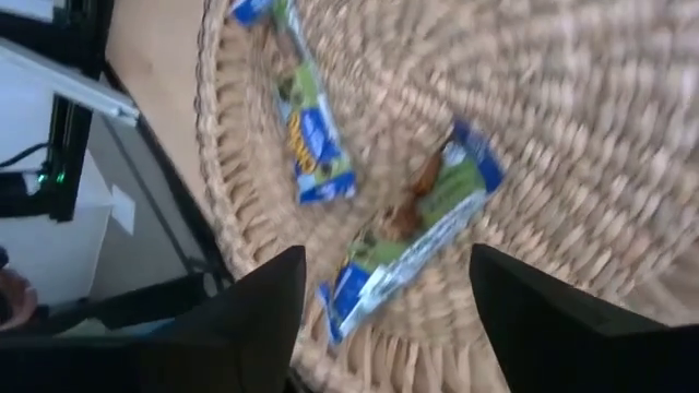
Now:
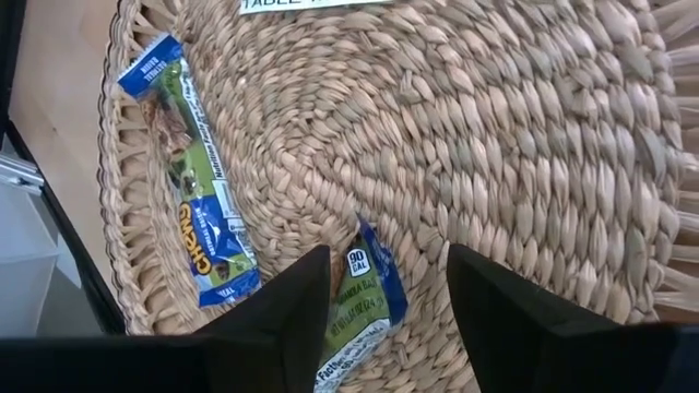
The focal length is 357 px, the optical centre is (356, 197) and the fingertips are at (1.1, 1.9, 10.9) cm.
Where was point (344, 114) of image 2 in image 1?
[444, 32]
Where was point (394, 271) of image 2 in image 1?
[488, 157]
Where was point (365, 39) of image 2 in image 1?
out of view
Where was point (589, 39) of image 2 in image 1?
out of view
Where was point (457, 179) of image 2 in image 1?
[546, 84]
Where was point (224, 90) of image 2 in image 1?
[325, 19]
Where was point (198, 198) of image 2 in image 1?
[306, 107]
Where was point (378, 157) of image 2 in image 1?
[473, 69]
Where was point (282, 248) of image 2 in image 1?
[373, 155]
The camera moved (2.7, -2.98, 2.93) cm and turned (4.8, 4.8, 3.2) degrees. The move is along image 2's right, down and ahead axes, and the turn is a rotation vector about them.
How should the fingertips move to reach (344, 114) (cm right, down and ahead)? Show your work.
Same point in image 1: (444, 32)
Lens distortion: small
Without the rotation = (444, 32) rotated by (-4.8, -4.8, -3.2) degrees = (402, 66)
Parallax in x = 402 - 344 = 58 px
Pixels from centre = 402 - 356 = 46 px
Depth = (focal length * move right - pixels from centre * move ahead) / parallax = (357 * 2.7 - 46 * 2.93) / 58 = (963.9 - 134.78) / 58 = 829.12 / 58 = 14.3 cm
Right of the camera = (x - centre x) * depth / focal length = (344 - 356) * 14.3 / 357 = -0.5 cm
Down from the camera = (y - centre y) * depth / focal length = (114 - 197) * 14.3 / 357 = -3.3 cm
From the fingertips = (right, down, depth) - fingertips = (-0.5, -3.3, 14.3) - (1.1, 1.9, 10.9) = (-1.6, -5.2, 3.4) cm
Between the fingers? no
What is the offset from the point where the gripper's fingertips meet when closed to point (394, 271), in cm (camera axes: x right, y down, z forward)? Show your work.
Same point in image 1: (488, 157)
Lens distortion: small
Without the rotation = (488, 157) rotated by (-4.8, -4.8, -3.2) degrees = (453, 181)
Parallax in y = 181 - 271 = -90 px
Pixels from centre = 181 - 197 = -16 px
Depth = (focal length * move down - pixels from centre * move ahead) / parallax = (357 * (-2.98) - (-16) * 2.93) / (-90) = (-1063.86 - (-46.88)) / (-90) = -1016.98 / (-90) = 11.3 cm
Right of the camera = (x - centre x) * depth / focal length = (394 - 356) * 11.3 / 357 = 1.2 cm
Down from the camera = (y - centre y) * depth / focal length = (271 - 197) * 11.3 / 357 = 2.3 cm
From the fingertips = (right, down, depth) - fingertips = (1.2, 2.3, 11.3) - (1.1, 1.9, 10.9) = (0.1, 0.4, 0.4) cm
Between the fingers? yes
